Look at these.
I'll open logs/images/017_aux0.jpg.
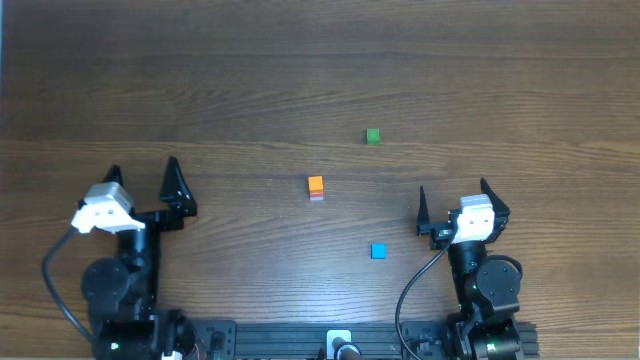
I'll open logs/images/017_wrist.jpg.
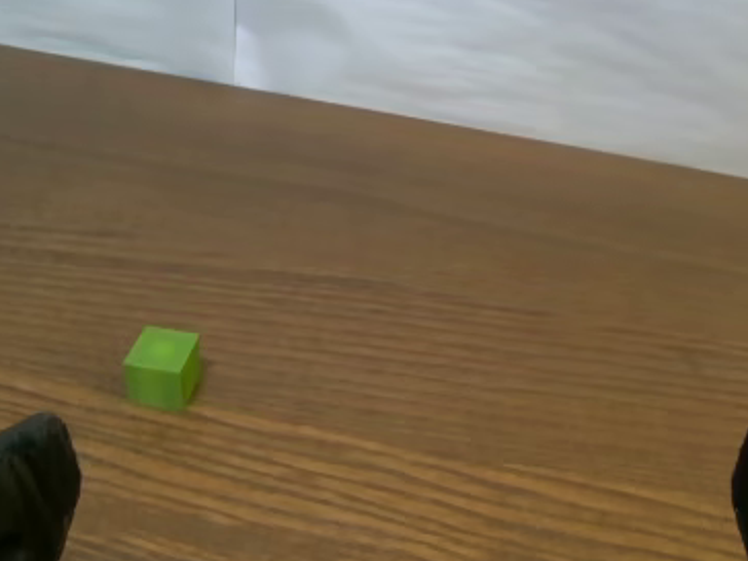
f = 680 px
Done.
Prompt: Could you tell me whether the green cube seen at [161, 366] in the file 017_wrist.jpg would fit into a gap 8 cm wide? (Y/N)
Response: Y

